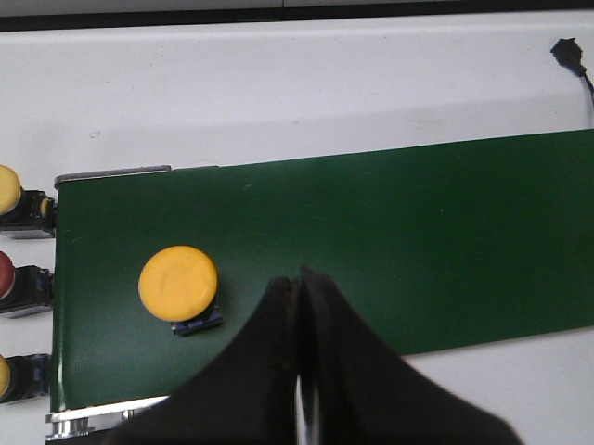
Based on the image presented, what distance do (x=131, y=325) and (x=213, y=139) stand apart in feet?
0.611

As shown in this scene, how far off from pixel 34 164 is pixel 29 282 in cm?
11.7

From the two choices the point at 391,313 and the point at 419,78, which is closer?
the point at 391,313

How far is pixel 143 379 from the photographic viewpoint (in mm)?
278

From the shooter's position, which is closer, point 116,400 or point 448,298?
point 116,400

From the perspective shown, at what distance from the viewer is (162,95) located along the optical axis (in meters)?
0.425

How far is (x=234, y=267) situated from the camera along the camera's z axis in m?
0.306

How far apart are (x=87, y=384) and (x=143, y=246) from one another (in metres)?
0.088

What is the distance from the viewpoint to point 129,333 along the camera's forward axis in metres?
0.286

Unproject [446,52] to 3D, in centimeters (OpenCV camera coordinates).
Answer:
(15.3, -15.3, 46.9)

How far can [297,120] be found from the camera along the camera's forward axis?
42.7 centimetres

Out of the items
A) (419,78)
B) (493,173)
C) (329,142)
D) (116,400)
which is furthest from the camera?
(419,78)

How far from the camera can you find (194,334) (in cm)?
28.9

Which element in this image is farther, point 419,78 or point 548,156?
point 419,78

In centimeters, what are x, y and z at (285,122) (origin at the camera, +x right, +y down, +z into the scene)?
(-1.2, -7.4, 42.6)

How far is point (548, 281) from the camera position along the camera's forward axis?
12.60 inches

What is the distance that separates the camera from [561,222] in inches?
13.24

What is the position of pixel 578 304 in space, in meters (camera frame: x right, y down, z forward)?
(0.193, 0.071, 0.316)

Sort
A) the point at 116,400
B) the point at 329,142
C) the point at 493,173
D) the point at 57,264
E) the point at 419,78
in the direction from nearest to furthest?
the point at 116,400 → the point at 57,264 → the point at 493,173 → the point at 329,142 → the point at 419,78

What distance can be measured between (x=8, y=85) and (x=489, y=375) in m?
0.482

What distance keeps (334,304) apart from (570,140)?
33.8 cm

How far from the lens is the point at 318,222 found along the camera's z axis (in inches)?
12.66

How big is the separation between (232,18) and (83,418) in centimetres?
37.4
